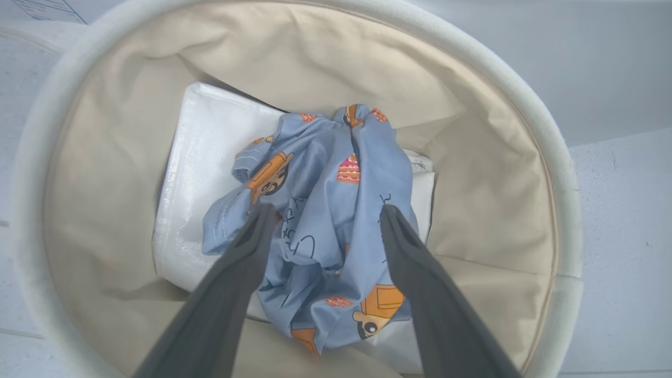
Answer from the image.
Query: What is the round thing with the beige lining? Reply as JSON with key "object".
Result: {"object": "basket"}
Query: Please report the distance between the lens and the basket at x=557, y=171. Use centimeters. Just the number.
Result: 17.5
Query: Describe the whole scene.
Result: A round, fabric-lined basket is seen from above, with a crumpled blue printed cloth lying on something white inside it. Two dark gripper fingers reach in from the bottom of the view. The surroundings outside the basket are pale.
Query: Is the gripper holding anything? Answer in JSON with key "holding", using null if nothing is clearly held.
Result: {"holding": null}
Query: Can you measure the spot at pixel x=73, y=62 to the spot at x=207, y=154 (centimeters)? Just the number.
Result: 11.2
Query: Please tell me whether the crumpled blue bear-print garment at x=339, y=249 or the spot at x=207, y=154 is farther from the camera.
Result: spot at x=207, y=154
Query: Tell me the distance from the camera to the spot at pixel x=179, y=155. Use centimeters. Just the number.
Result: 21.4
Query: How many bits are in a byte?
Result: Eight bits
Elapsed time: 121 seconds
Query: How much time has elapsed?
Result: The elapsed time is 121 seconds.
